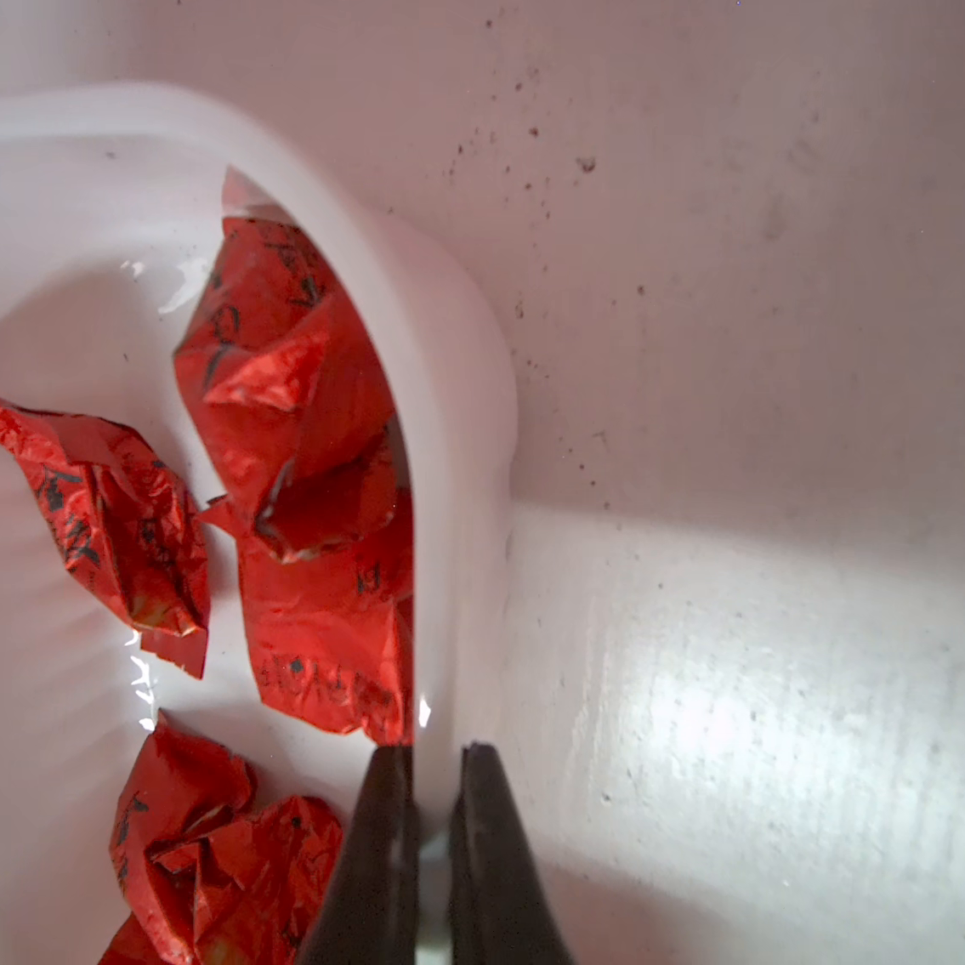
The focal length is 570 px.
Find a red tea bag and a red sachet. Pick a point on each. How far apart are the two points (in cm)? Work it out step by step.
Red tea bag: at (278, 367), depth ≈ 10.6 cm
Red sachet: at (119, 509), depth ≈ 16.3 cm
Gap in the image plane ≈ 6.9 cm
Depth gap = 16.3 - 10.6 = 5.7 cm
Total distance = √(gap in the image plane² + depth gap²) = √(6.9² + 5.7²) = 8.9 cm
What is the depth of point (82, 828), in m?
0.215
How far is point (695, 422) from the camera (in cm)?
10.9
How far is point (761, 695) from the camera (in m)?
0.114
